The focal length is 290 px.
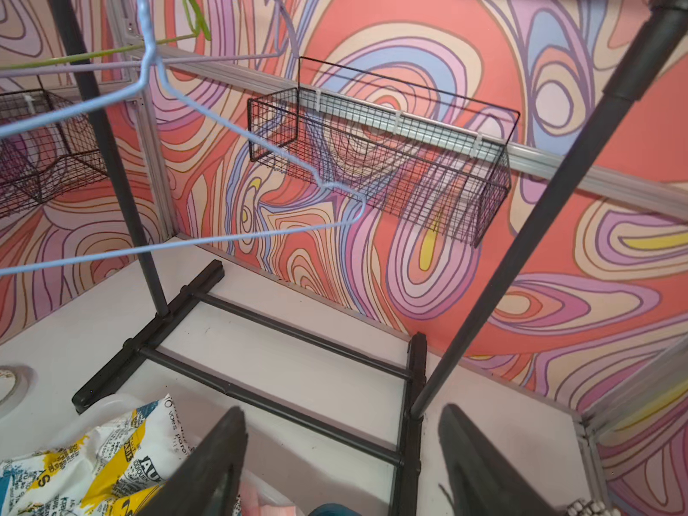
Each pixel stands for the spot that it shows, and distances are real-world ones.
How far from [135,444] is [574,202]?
71.3 cm

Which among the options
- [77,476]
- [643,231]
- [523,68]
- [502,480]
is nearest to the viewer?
[502,480]

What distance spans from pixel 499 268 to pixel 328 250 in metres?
0.442

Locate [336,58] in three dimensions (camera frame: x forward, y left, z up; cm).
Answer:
(51.2, 1.3, 33.1)

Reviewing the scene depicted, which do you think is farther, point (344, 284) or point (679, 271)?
point (344, 284)

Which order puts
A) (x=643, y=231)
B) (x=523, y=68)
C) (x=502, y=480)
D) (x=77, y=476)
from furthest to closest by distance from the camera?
(x=643, y=231) → (x=523, y=68) → (x=77, y=476) → (x=502, y=480)

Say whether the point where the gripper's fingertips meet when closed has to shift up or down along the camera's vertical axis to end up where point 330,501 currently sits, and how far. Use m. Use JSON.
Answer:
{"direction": "down", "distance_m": 0.307}

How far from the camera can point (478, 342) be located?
680 millimetres

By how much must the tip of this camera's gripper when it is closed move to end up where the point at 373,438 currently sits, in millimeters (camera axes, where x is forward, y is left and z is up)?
(438, -53, -259)

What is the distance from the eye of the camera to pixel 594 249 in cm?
49.9

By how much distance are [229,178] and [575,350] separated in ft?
2.815

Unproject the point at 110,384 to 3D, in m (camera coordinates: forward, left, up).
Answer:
(0.508, 0.415, -0.210)

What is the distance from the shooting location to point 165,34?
0.600m

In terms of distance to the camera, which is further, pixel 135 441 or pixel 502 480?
pixel 135 441

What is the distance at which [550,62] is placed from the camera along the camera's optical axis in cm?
41.2

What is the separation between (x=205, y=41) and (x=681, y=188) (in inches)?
33.13

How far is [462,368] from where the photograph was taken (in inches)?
26.65

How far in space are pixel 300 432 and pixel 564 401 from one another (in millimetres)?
599

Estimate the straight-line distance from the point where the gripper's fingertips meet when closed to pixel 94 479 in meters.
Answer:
0.425

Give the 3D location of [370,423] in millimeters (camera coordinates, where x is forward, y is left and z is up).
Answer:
(551, -48, -294)

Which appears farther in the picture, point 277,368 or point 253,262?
point 253,262

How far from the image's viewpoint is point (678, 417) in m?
0.495

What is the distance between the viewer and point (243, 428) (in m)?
0.088

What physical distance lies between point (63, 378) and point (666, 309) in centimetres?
106.8

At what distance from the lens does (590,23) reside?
1.249 ft

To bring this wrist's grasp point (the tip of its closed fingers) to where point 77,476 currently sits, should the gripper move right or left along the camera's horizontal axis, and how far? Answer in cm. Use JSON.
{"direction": "left", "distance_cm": 31.2}

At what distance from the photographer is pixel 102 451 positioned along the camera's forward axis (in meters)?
0.357
